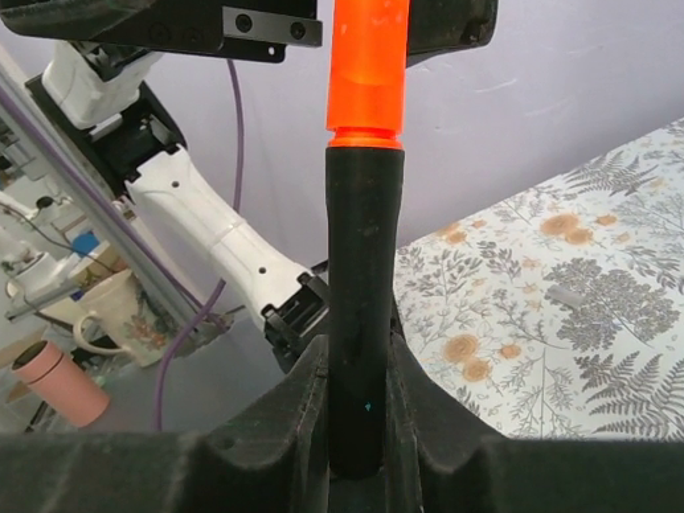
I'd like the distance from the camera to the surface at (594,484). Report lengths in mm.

Roughly 32 mm

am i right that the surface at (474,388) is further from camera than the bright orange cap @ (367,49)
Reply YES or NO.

YES

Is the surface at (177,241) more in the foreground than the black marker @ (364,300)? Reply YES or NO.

NO

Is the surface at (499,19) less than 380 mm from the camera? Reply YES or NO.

NO

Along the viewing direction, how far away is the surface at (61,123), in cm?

Roughly 47.7 cm

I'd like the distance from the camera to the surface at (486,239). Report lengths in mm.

Roughly 685 mm

